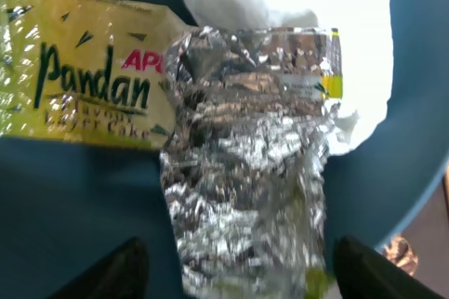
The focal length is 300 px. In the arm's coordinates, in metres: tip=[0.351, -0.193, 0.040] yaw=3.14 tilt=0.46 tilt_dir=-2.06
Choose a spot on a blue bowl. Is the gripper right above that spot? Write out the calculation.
Blue bowl: pixel (48, 201)
Going straight down, the gripper lands at: (221, 219)
Gap right in the image ≈ -0.064 m
Gap up in the image ≈ 0.013 m
Image right, in the arm's axes = (cos(yaw), sin(yaw)) = (cos(3.14), sin(3.14)) = (-1.000, 0.002)
Image up, in the arm's axes = (-sin(yaw), cos(yaw)) = (-0.002, -1.000)
Move = gap right * image right + gap up * image up = -0.064 * (-1.000, 0.002) + 0.013 * (-0.002, -1.000) = (0.064, -0.013) m
Goal = tip + move = (0.351, -0.193) + (0.064, -0.013) = (0.415, -0.206) m
Length of the move = sqrt(0.064^2 + (-0.013)^2) = 0.065 m
Lined up (within 0.02 m)? 0.065 >= 0.02, so no
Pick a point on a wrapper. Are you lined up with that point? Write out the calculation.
Wrapper: pixel (71, 44)
Going straight down, the gripper lands at: (221, 219)
Gap right in the image ≈ -0.057 m
Gap up in the image ≈ 0.069 m
Image right, in the arm's axes = (cos(yaw), sin(yaw)) = (cos(3.14), sin(3.14)) = (-1.000, 0.002)
Image up, in the arm's axes = (-sin(yaw), cos(yaw)) = (-0.002, -1.000)
Move = gap right * image right + gap up * image up = -0.057 * (-1.000, 0.002) + 0.069 * (-0.002, -1.000) = (0.057, -0.069) m
Goal = tip + move = (0.351, -0.193) + (0.057, -0.069) = (0.408, -0.262) m
Length of the move = sqrt(0.057^2 + (-0.069)^2) = 0.089 m
Lined up (within 0.02 m)? 0.089 >= 0.02, so no
